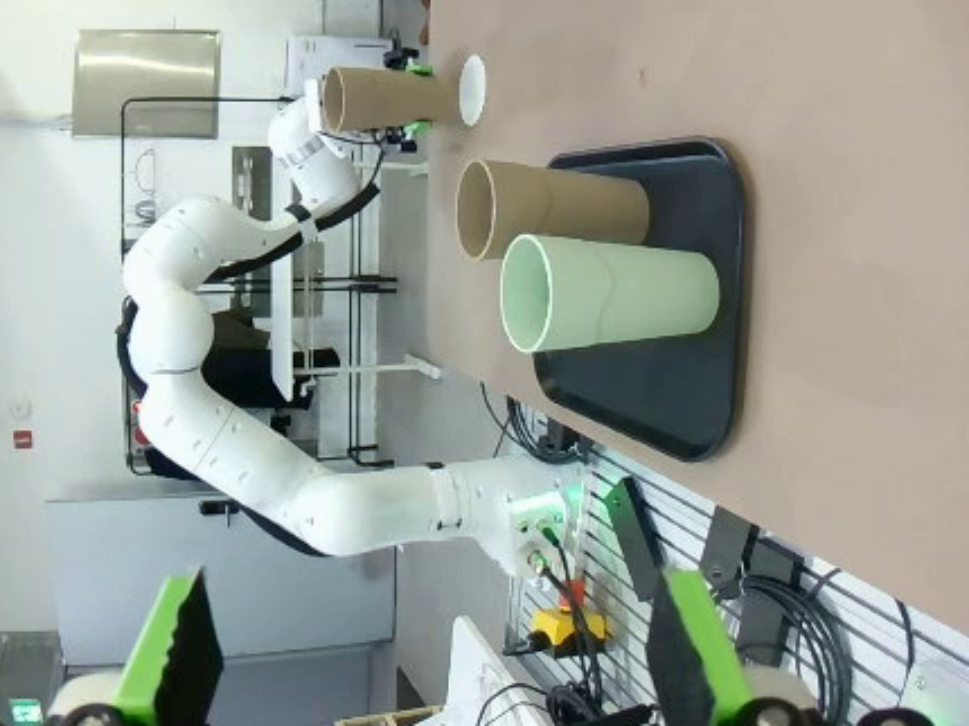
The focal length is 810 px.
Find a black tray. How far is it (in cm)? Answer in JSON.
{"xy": [665, 393], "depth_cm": 68.0}
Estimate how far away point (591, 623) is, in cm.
106.1
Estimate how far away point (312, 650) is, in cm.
446.7
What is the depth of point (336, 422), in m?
4.455
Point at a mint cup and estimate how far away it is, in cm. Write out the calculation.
Location: (571, 291)
Edge pixels: (609, 244), (609, 341)
Apparent size = 341 - 244 = 97 px
Actual size: about 7.2 cm
Distance from the camera = focal length * actual size / apparent size = 810 * 7.2 / 97 = 60.1 cm
